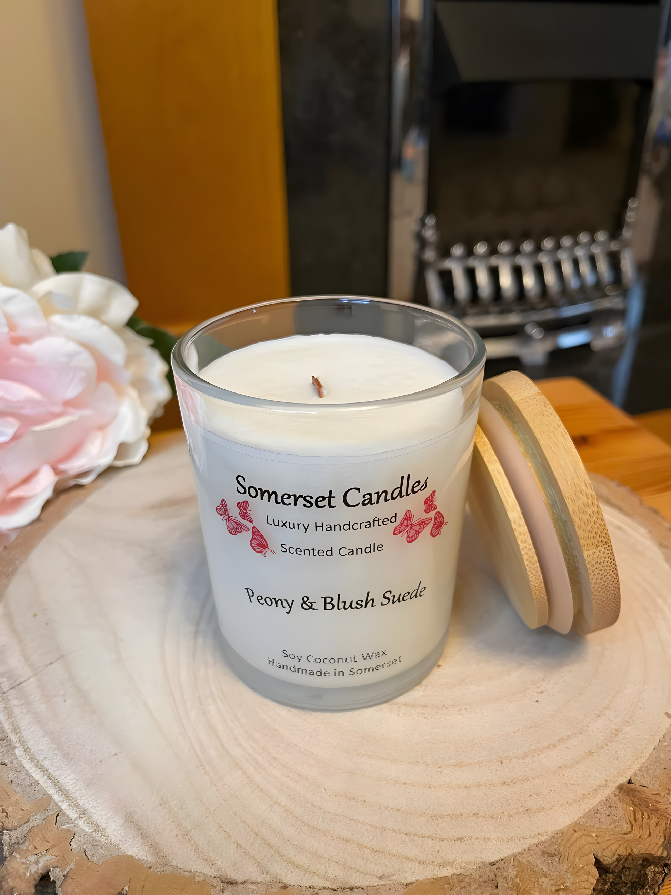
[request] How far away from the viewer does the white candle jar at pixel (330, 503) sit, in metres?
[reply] 0.232 m
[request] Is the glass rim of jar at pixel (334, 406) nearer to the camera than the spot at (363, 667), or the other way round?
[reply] the glass rim of jar at pixel (334, 406)
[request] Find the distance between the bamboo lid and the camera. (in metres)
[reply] 0.267 m
